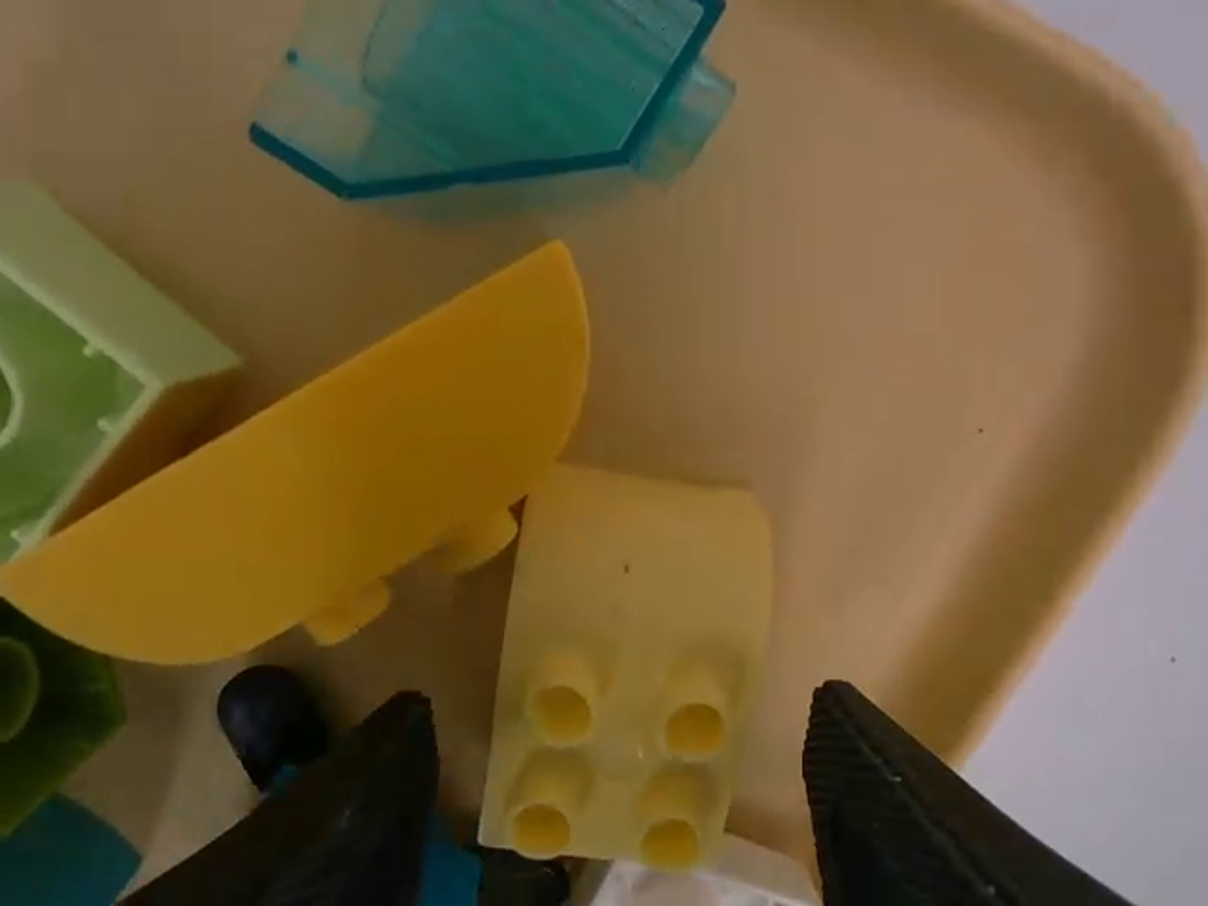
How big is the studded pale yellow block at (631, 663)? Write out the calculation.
Real size: about 5.0 cm
Opposite edges: (603, 859), (659, 480)
Apparent size = sqrt((659 - 603)^2 + (859 - 480)^2) = 383 px
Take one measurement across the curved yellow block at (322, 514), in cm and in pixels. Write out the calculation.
Real size: about 5.9 cm
Opposite edges: (92, 650), (588, 359)
Apparent size = sqrt((588 - 92)^2 + (650 - 359)^2) = 575 px
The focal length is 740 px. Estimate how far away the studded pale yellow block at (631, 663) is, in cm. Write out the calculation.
Distance = focal length * real size / apparent size = 740 * 5.0 / 383 = 9.7 cm
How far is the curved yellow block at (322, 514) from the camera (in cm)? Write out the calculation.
Distance = focal length * real size / apparent size = 740 * 5.9 / 575 = 7.6 cm
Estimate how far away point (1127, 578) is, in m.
0.113
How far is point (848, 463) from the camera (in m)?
0.105
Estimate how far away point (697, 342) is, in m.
0.101
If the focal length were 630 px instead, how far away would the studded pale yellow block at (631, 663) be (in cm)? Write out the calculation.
Distance = focal length * real size / apparent size = 630 * 5.0 / 383 = 8.2 cm
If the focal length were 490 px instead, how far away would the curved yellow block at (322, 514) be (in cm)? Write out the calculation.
Distance = focal length * real size / apparent size = 490 * 5.9 / 575 = 5.0 cm
